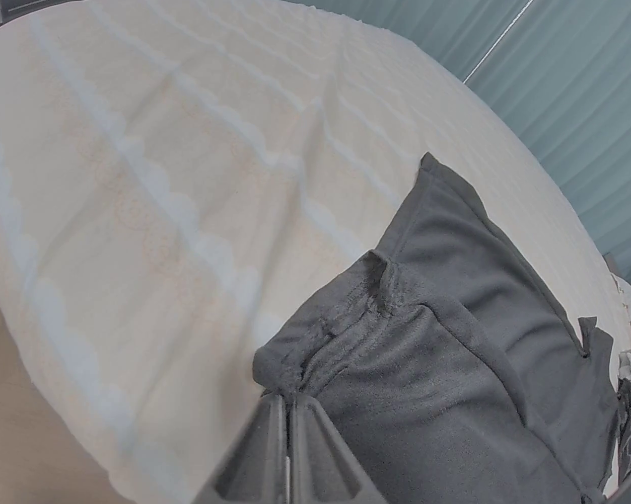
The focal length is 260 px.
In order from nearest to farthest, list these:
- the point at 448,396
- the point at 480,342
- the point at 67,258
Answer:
the point at 67,258 → the point at 448,396 → the point at 480,342

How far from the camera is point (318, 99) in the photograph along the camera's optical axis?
215 mm

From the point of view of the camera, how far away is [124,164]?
118 millimetres

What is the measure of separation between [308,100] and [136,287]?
0.223 m

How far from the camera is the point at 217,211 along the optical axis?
131 millimetres

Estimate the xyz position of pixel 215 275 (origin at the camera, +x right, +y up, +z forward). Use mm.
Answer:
(-46, -11, 114)

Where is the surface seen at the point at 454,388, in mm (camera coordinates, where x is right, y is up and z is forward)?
(84, -79, 134)

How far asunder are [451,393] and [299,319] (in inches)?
3.99

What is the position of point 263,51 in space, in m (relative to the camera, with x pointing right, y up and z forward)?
(-0.057, 0.244, 0.268)

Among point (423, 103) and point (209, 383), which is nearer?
point (209, 383)

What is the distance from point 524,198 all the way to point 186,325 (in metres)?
0.587

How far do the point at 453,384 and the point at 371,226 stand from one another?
0.375 feet

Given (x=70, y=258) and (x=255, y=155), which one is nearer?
(x=70, y=258)

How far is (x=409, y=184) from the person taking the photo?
0.768ft

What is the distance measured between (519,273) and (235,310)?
28.2 cm

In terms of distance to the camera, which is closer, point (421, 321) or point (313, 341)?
point (313, 341)

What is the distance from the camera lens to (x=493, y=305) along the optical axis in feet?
0.636

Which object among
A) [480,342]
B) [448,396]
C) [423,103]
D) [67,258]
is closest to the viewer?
[67,258]

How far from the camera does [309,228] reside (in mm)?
156

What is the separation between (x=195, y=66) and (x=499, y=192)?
43.3 centimetres

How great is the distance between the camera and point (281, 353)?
0.345 ft

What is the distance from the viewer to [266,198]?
14.8 centimetres

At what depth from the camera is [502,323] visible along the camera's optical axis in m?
0.188
